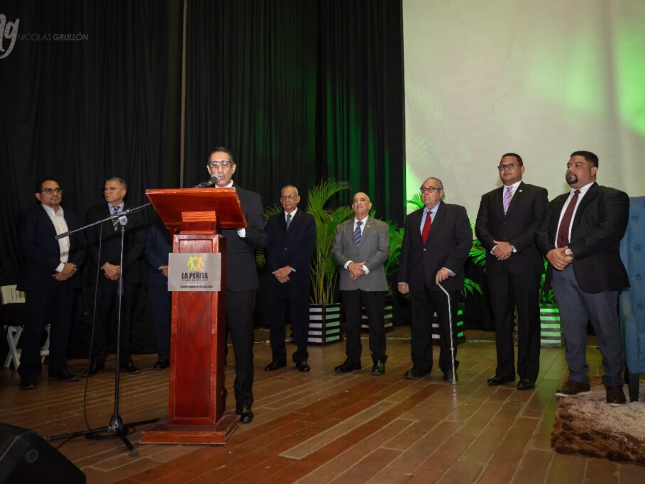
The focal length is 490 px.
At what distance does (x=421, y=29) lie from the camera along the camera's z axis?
7.35 m

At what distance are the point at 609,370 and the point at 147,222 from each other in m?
4.10

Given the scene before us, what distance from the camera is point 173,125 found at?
643 centimetres

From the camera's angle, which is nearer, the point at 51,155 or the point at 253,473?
the point at 253,473

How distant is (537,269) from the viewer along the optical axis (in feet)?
11.9

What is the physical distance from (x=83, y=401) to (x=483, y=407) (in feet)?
8.79

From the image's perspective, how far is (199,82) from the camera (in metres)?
6.56

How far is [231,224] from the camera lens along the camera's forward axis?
2.54 m

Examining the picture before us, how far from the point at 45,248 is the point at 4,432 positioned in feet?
11.5

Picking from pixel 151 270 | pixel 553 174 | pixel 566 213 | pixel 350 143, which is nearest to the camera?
pixel 566 213

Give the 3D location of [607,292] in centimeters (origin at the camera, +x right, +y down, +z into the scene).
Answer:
(188, 33, 319)

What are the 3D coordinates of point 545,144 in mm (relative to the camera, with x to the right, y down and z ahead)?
(2821, -1235, 6137)

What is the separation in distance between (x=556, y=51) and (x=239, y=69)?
433 cm

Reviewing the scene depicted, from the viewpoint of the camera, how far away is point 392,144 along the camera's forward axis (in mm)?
7944

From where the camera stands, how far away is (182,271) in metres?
2.44

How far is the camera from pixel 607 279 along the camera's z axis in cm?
314

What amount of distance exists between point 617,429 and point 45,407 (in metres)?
3.40

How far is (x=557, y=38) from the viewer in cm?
614

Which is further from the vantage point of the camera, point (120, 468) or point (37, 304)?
point (37, 304)

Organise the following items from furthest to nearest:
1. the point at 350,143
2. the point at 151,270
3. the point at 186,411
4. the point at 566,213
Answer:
the point at 350,143
the point at 151,270
the point at 566,213
the point at 186,411

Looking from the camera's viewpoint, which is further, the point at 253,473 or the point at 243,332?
the point at 243,332

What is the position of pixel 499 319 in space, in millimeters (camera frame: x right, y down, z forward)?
(1361, 598, 3739)

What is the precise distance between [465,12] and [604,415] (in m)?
5.93
